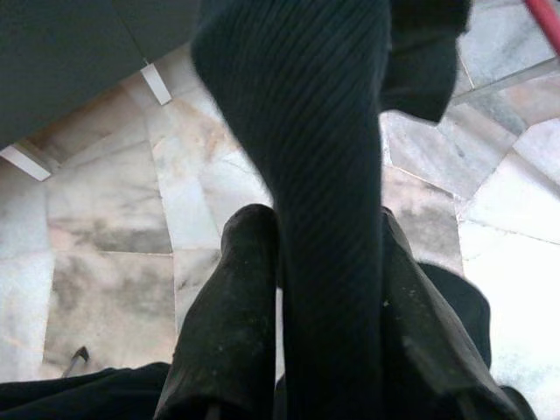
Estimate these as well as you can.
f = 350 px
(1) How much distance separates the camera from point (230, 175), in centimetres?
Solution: About 88 cm from the camera.
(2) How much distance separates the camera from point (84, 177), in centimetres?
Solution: About 92 cm from the camera.
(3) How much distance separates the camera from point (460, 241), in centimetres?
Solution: About 75 cm from the camera.
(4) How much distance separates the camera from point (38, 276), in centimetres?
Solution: About 83 cm from the camera.
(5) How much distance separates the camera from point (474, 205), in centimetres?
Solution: About 78 cm from the camera.
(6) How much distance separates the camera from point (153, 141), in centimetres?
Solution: About 95 cm from the camera.
